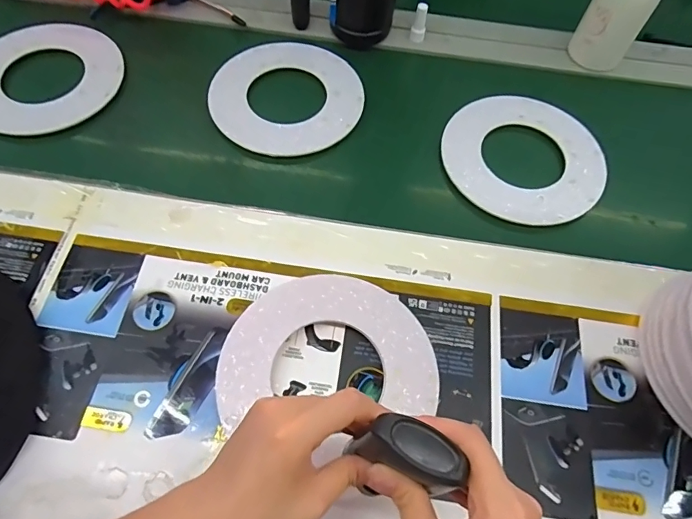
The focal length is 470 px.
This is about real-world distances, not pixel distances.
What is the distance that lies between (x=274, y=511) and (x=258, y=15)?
643 mm

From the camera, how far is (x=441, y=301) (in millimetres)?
481

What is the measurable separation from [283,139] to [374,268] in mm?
208

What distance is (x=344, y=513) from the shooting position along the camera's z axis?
384mm

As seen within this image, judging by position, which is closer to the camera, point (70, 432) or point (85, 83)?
point (70, 432)

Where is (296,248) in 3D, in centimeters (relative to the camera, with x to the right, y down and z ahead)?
(-5.4, -1.2, 50.6)

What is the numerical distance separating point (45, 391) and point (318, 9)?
0.606m

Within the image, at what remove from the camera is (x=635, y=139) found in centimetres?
69.9

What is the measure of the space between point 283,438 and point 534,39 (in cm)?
69.7

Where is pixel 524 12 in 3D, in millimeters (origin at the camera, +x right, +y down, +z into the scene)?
(386, -537, 1023)

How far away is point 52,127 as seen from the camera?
1.790ft

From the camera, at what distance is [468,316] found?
1.558 ft

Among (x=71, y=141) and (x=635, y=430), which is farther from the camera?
(x=71, y=141)

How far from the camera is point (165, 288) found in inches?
18.64

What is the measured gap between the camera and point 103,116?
59.6cm

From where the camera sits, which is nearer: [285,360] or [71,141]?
[285,360]

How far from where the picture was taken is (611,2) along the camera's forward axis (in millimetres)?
588

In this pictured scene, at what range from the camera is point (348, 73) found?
2.069ft

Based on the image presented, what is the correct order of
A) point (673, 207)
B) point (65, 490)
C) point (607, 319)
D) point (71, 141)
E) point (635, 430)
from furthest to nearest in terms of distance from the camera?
point (673, 207) > point (71, 141) > point (607, 319) > point (635, 430) > point (65, 490)

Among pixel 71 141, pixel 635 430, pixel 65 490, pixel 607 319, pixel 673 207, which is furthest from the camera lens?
pixel 673 207

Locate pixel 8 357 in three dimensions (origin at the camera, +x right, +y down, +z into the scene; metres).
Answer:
(-0.301, 0.087, 0.412)

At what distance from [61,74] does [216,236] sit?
0.320m

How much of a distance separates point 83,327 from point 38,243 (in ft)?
0.390
